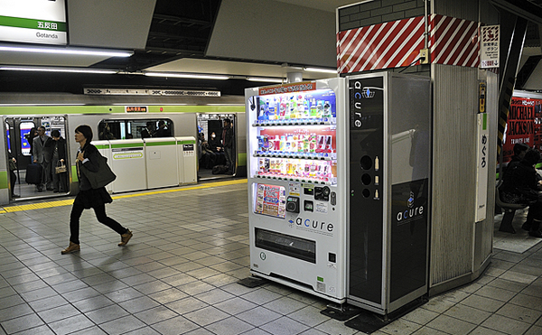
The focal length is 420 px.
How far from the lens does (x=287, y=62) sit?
1001 cm

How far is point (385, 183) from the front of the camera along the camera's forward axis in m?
3.73

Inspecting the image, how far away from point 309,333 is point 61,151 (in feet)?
31.7

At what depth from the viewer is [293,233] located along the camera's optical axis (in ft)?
14.6

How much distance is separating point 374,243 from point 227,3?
5.39 metres

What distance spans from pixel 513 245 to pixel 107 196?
610 centimetres

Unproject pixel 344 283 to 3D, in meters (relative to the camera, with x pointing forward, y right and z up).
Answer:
(4.05, 0.71, -1.13)

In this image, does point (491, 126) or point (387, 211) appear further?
point (491, 126)

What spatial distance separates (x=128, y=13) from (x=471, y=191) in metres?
5.63

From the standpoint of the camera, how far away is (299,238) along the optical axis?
14.5 ft

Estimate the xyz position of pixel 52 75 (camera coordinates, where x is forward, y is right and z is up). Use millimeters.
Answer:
(11195, -5844, 2468)

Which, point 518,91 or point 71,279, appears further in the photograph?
point 518,91

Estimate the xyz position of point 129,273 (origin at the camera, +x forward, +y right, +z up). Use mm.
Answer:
(5324, -1801, -1347)

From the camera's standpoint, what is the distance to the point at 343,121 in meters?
3.89

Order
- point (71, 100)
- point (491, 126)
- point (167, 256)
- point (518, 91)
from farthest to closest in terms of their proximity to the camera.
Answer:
point (518, 91) > point (71, 100) > point (167, 256) > point (491, 126)

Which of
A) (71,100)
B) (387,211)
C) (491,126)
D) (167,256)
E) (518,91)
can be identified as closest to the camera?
(387,211)

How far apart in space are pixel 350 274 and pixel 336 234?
1.34 feet

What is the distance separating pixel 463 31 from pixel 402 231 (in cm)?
227

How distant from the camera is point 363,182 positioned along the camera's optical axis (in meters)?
3.89

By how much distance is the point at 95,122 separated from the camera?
11.2m

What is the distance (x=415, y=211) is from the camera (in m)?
4.07

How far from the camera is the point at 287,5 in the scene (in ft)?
26.6

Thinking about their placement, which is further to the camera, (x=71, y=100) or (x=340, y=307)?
(x=71, y=100)
